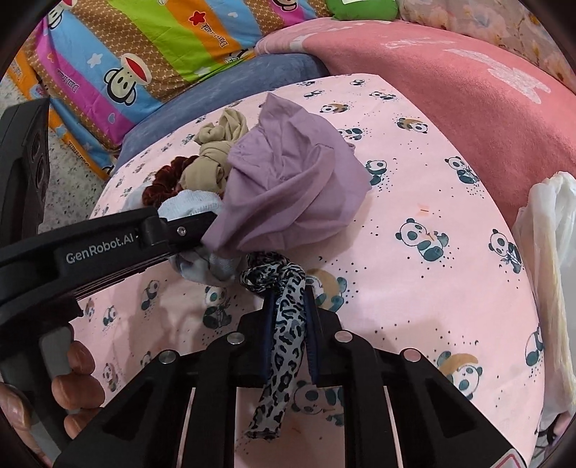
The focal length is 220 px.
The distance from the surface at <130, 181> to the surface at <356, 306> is 432 mm.
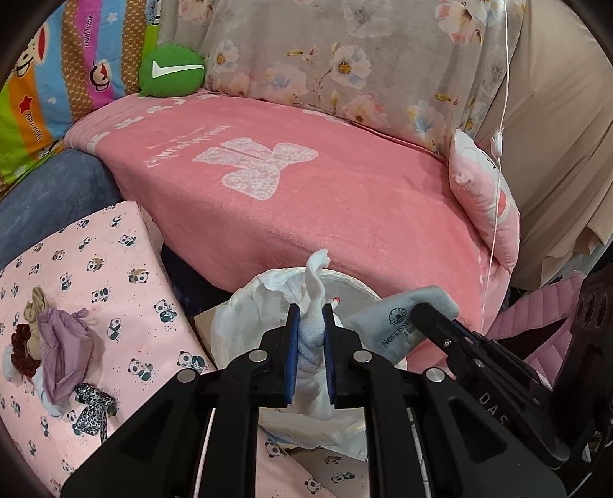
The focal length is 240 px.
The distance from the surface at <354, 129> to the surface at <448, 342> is 821 mm.
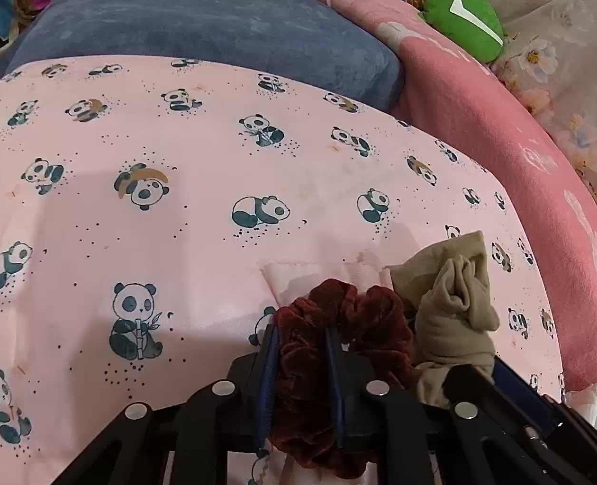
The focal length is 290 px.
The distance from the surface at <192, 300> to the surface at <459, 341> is 122 mm.
